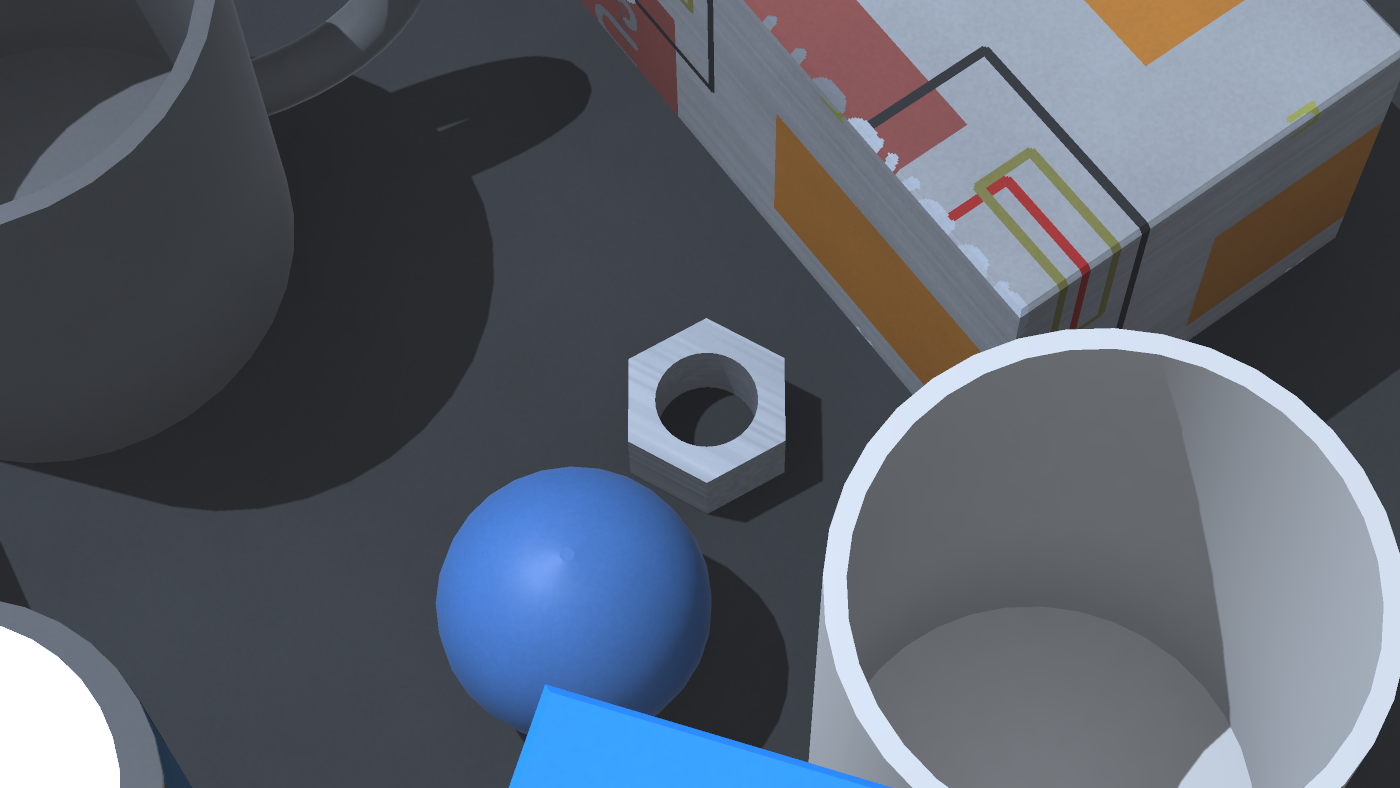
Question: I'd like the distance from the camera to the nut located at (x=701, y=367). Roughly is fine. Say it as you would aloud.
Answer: Forty-eight centimetres.

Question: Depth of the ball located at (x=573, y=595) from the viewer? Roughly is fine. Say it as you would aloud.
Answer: Forty-two centimetres.

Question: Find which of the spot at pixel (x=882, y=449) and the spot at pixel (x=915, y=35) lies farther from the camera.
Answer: The spot at pixel (x=915, y=35).

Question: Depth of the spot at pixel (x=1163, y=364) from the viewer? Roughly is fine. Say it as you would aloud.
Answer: Thirty-eight centimetres.

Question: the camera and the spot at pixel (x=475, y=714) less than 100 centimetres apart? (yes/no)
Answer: Yes.

